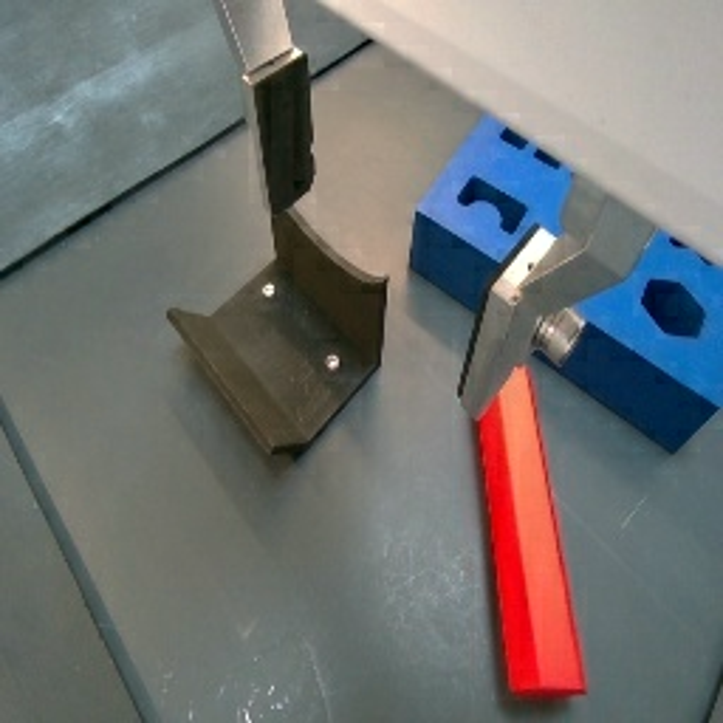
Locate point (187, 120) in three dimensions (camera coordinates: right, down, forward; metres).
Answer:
(-0.168, -0.184, 0.445)

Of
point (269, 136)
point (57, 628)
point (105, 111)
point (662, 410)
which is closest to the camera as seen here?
point (269, 136)

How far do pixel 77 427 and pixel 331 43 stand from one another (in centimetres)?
42.2

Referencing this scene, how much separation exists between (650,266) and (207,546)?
349 millimetres

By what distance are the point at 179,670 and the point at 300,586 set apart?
0.251ft

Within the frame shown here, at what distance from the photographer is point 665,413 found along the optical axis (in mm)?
301

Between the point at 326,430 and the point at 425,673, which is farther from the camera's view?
the point at 326,430

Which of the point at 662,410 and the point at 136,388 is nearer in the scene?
the point at 662,410

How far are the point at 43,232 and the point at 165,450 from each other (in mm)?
209

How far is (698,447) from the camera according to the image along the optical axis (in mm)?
317

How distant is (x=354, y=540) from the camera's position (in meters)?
0.285

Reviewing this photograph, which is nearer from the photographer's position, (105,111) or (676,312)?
(676,312)

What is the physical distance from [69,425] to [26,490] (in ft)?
0.144

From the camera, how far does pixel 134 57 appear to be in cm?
42.1

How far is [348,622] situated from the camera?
0.264 metres

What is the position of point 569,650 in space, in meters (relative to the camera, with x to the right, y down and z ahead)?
(0.112, 0.113, 0.226)

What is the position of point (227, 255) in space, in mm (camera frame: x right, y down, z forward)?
(-112, -71, 393)

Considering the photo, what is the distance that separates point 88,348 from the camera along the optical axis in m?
0.349

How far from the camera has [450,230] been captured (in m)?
0.340

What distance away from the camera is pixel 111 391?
33.2 centimetres

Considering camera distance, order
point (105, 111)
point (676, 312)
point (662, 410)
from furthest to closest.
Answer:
point (105, 111)
point (676, 312)
point (662, 410)

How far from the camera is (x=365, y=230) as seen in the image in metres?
0.411

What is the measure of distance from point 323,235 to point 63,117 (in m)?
0.247
